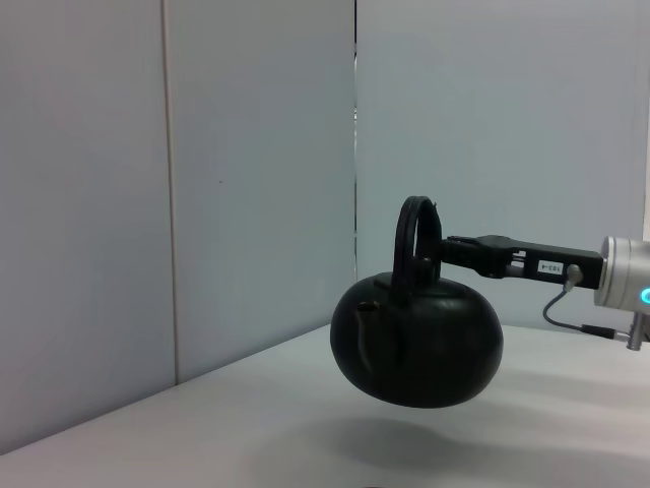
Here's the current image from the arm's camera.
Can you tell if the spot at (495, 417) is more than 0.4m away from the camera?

Yes.

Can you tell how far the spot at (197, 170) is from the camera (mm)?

The range from the camera to the spot at (197, 170) is 653mm.

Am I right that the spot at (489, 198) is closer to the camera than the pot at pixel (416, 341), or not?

No.

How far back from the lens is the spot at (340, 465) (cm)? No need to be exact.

Along the camera's viewing axis, the spot at (340, 465) is 46cm out.

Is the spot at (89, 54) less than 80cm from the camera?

Yes.

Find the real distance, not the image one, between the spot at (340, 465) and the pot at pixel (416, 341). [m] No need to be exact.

The vector from the spot at (340, 465) to the pot at pixel (416, 341) has a length of 0.12m.

